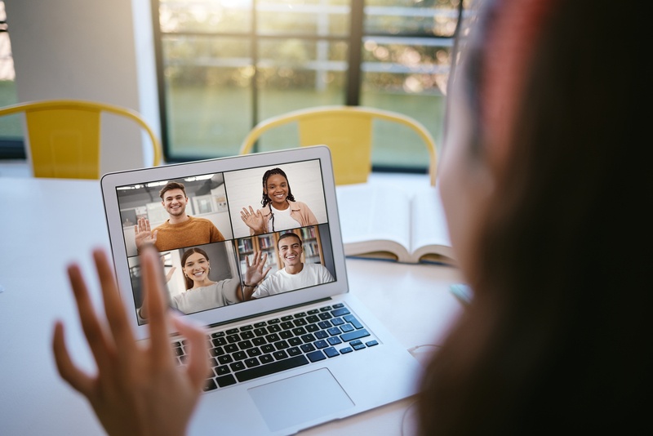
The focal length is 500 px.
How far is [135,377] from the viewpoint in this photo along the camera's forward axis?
0.42 m

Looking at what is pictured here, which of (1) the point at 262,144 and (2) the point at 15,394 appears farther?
(1) the point at 262,144

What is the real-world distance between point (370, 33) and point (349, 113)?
4.20 ft

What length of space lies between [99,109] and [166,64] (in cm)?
137

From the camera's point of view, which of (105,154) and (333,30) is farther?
(333,30)

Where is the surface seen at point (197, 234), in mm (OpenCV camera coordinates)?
(-196, 25, 750)

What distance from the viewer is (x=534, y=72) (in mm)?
265

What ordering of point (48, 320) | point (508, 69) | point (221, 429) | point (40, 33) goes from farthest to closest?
point (40, 33) → point (48, 320) → point (221, 429) → point (508, 69)

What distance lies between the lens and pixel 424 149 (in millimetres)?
4496

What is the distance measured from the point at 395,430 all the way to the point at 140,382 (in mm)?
321

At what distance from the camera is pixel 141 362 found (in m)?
0.42

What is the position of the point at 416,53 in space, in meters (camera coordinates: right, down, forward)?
(0.70, -1.28, 3.86)

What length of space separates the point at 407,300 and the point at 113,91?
2116 millimetres

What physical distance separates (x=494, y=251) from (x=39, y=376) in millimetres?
643

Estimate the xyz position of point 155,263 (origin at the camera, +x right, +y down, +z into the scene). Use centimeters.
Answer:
(-13, 3, 38)

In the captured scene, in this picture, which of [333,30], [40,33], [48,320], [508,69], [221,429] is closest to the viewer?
[508,69]

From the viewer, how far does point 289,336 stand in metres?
0.73

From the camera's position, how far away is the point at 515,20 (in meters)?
0.27

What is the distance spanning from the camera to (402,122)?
67.0 inches

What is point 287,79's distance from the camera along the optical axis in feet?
20.5

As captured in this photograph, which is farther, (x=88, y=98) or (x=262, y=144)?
(x=262, y=144)

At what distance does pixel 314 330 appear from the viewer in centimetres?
75

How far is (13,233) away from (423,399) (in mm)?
1051
